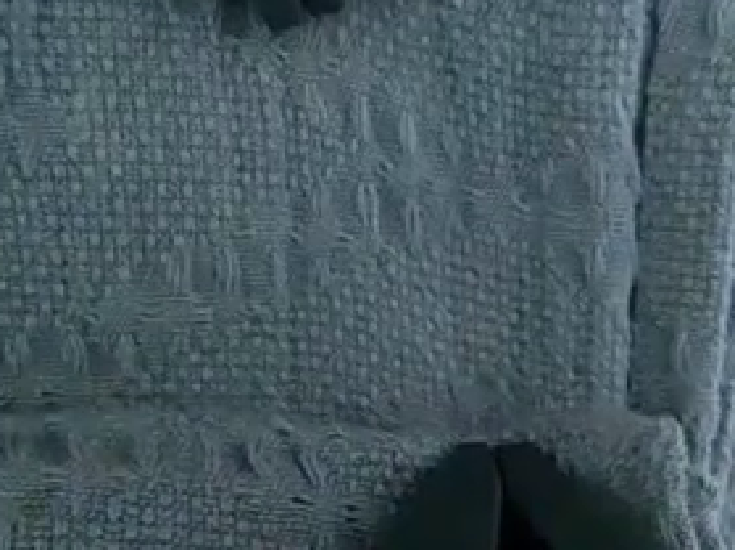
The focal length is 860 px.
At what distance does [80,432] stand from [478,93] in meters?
0.072

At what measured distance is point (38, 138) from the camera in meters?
0.118

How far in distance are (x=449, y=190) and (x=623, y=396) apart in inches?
1.53

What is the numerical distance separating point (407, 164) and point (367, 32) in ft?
0.065

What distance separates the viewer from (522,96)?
0.127 meters

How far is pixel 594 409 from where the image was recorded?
0.118 metres

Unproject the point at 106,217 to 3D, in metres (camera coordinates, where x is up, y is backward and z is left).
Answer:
(0.007, -0.117, 0.034)

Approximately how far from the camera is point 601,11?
12.8 centimetres

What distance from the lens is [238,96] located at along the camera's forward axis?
0.402ft

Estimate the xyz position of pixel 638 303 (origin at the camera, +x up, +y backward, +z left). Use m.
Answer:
(-0.004, -0.123, -0.040)

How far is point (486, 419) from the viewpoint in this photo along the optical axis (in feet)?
0.387

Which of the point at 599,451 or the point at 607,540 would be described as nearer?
the point at 607,540

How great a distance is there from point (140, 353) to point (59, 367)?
1.1cm

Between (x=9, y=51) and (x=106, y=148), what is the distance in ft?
0.060

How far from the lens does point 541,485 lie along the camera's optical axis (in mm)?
88

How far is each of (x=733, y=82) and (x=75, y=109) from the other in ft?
0.307

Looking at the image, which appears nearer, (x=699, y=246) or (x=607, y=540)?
(x=607, y=540)

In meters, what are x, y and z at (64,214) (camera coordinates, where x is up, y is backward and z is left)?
(0.008, -0.117, 0.040)

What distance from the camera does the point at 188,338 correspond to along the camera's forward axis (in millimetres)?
117

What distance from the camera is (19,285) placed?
0.116 meters
